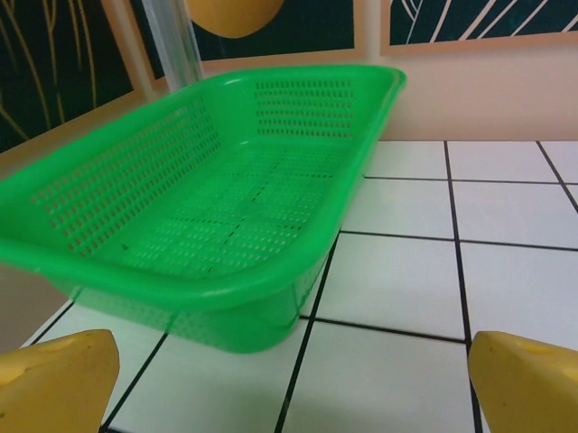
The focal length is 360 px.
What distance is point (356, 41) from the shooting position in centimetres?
42.8

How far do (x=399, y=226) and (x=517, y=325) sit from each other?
4.80 inches

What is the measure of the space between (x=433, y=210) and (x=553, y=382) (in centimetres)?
28.1

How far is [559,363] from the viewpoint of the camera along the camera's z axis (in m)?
0.072

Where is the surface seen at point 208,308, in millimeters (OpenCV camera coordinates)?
(-32, 37, 146)

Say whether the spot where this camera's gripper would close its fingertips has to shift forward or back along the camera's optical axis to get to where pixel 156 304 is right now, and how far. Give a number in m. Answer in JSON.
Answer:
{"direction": "forward", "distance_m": 0.058}

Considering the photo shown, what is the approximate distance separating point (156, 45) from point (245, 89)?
0.125 m

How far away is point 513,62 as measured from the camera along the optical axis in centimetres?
39.0

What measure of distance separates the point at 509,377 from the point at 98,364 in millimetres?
96

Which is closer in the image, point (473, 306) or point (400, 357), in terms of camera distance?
point (400, 357)

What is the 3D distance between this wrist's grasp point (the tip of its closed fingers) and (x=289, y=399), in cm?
13.0

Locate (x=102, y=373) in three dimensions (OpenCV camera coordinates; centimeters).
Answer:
(-4.6, 3.8, 8.8)

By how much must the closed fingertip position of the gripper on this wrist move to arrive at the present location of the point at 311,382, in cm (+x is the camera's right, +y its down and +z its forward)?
(1.3, 6.3, 11.7)

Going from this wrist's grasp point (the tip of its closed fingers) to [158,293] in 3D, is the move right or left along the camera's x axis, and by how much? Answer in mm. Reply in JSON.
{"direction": "left", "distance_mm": 55}

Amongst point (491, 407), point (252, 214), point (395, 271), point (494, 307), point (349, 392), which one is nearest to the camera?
point (491, 407)

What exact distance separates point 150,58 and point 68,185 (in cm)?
23.7

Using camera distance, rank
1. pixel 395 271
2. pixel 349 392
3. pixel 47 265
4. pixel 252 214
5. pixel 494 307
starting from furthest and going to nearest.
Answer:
pixel 252 214 → pixel 395 271 → pixel 494 307 → pixel 349 392 → pixel 47 265

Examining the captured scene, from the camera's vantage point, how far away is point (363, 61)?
437 mm

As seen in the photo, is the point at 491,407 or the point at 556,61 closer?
the point at 491,407

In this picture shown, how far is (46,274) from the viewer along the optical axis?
185 millimetres

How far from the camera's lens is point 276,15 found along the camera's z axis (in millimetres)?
439

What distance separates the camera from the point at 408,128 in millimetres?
461

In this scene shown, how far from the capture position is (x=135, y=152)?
14.13 inches

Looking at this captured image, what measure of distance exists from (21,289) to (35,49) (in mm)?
212

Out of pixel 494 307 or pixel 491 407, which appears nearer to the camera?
pixel 491 407

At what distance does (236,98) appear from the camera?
18.54 inches

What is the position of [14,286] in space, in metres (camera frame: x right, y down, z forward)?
(-0.219, 0.054, 0.284)
